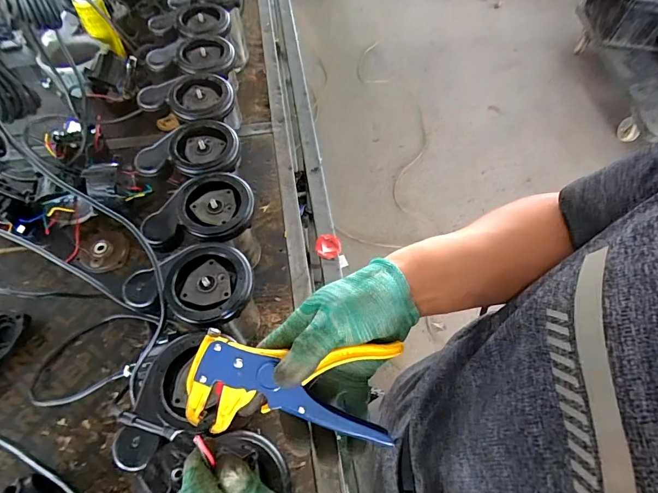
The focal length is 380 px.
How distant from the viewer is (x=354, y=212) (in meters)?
1.656

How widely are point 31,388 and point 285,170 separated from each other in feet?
1.936

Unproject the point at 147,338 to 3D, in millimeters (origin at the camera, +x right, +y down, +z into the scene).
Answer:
(-315, 159, 655)

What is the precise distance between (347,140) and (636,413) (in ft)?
5.800

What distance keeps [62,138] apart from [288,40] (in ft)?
2.010

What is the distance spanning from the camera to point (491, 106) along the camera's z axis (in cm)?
213.1

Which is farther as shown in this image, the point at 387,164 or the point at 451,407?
the point at 387,164

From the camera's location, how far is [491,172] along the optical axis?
6.069ft

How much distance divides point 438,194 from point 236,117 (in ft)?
3.818

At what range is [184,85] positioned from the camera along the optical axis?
2.263ft

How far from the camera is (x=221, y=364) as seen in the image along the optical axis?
11.60 inches

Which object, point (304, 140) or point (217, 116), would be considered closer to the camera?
point (217, 116)

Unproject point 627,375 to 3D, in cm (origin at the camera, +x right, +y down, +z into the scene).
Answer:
(15.2, 6.6, 19.3)

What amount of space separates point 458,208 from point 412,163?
0.314 meters

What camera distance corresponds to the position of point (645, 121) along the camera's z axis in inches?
73.04

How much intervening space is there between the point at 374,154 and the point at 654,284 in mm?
1685

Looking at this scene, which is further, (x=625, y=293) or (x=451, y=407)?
(x=451, y=407)

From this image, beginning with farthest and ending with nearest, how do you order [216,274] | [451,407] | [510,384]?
[216,274] → [451,407] → [510,384]

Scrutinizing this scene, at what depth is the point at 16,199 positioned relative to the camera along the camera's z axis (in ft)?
2.288

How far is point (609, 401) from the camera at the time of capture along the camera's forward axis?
0.197 meters

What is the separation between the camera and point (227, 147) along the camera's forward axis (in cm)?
62.4

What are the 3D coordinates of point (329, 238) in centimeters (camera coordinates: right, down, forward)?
(0.2, -1.6, 75.3)

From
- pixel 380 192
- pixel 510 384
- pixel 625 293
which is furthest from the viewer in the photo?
pixel 380 192
